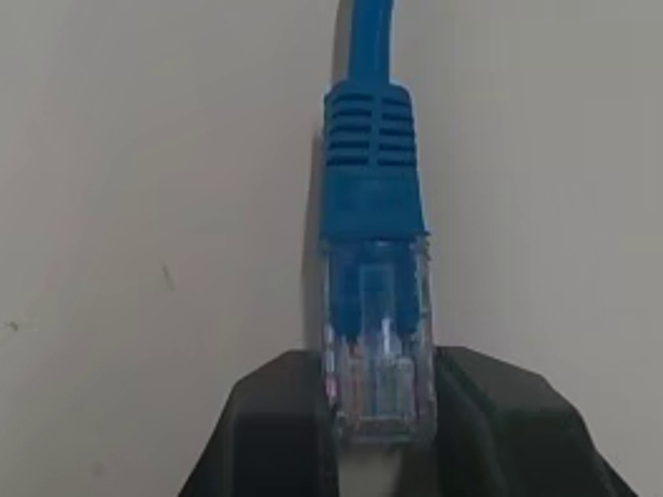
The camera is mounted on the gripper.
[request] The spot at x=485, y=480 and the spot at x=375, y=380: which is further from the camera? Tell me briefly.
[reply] I think the spot at x=375, y=380.
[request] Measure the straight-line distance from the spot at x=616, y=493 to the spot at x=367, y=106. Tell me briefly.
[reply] Roughly 51 millimeters.
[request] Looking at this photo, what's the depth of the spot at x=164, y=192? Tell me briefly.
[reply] I'd estimate 116 millimeters.
